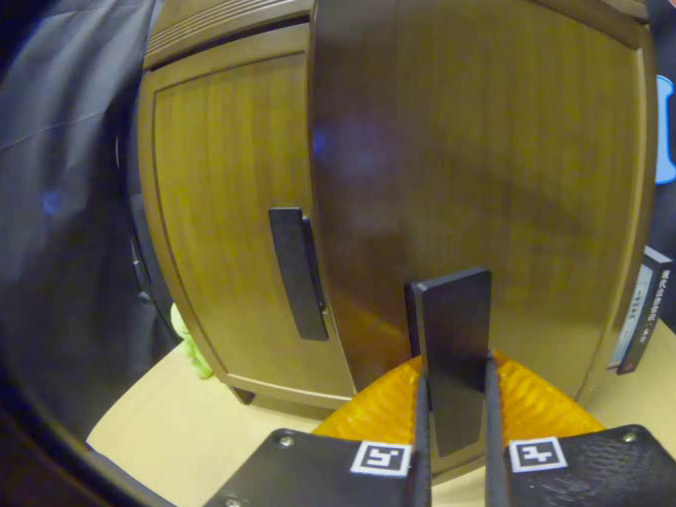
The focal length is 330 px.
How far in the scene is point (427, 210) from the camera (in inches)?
4.75

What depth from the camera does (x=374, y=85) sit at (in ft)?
0.328

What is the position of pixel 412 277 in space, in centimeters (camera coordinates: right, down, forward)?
(3.0, 1.1, 13.1)

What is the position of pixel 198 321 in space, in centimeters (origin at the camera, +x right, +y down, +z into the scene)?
(-15.3, 8.0, 31.7)

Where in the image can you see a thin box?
(641, 312)

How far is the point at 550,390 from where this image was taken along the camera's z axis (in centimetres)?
9.1

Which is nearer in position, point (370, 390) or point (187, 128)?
point (370, 390)

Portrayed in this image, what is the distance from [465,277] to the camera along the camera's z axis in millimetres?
111

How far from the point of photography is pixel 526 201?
122 mm

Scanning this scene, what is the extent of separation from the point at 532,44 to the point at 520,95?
0.097 feet

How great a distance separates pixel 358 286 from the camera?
129 mm

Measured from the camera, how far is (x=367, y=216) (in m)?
0.119

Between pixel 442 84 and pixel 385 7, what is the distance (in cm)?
4.2

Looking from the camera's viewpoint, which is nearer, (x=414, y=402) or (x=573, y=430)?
(x=573, y=430)

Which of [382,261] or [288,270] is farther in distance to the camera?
[288,270]

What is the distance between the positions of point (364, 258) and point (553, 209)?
0.304ft

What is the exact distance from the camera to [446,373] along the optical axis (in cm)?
12.0

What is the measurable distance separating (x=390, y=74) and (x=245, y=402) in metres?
0.493
